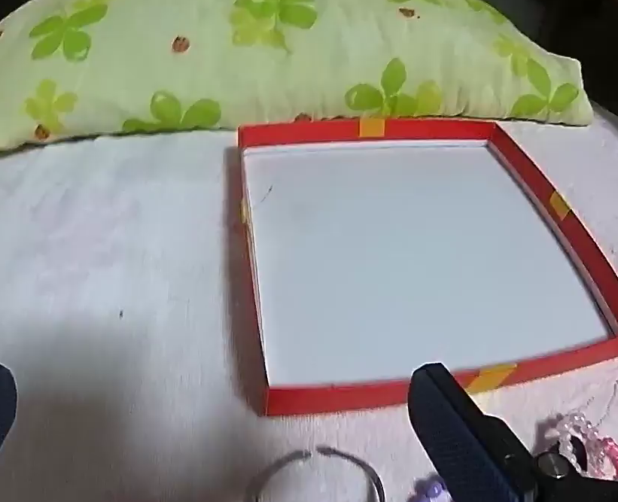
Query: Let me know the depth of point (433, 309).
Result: 29.1 centimetres.
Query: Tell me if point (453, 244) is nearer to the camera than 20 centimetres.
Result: Nope.
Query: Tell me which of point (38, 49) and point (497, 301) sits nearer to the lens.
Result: Point (497, 301).
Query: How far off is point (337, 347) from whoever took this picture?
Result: 26.6 centimetres.
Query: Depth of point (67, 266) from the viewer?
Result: 30.2 centimetres.
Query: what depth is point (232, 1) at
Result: 44.8 centimetres.
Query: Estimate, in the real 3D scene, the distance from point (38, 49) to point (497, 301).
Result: 49.6 centimetres.
